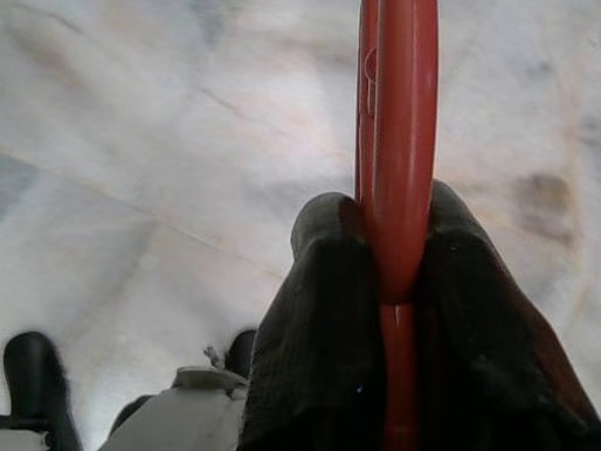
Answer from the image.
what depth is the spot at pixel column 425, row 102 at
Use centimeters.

6.5 centimeters

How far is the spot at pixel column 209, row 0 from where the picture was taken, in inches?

27.2 inches

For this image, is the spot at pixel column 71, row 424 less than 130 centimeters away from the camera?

Yes

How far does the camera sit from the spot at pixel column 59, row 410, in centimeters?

60.4 centimeters

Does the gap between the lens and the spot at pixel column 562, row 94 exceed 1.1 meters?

No

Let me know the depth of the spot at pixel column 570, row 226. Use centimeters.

70.8 centimeters

